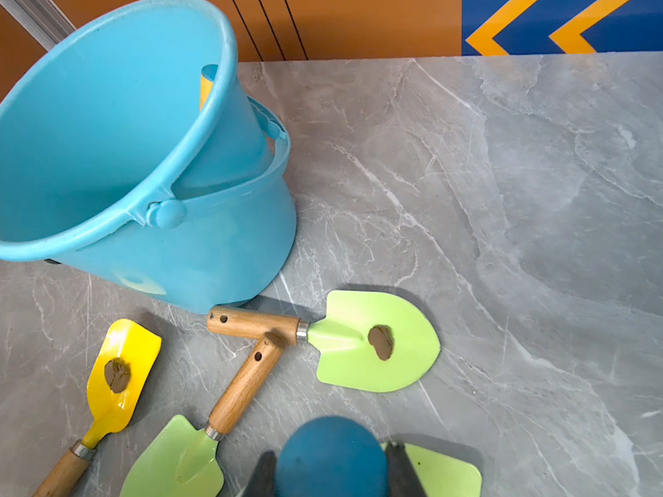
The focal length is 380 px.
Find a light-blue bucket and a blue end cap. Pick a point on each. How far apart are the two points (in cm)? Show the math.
Light-blue bucket: pixel (118, 181), depth ≈ 36.1 cm
Blue end cap: pixel (330, 467), depth ≈ 8.0 cm
Offset in the image plane ≈ 23.0 cm
Depth offset = 36.1 − 8.0 = 28.1 cm
Straight-line distance = √(offset in the image plane² + depth offset²) = √(23.0² + 28.1²) = 36.3 cm
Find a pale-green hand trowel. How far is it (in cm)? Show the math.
Location: (375, 339)
Edges: (209, 312), (438, 352)
Apparent span = √((438 − 209)² + (352 − 312)²) = 232 px
True span ≈ 19.1 cm
Depth = focal length × true span / apparent span = 380 × 19.1 / 232 = 31.3 cm
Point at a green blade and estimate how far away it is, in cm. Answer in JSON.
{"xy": [156, 493], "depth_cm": 30.7}
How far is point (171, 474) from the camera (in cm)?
31.0
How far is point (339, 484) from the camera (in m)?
0.077
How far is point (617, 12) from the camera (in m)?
0.357
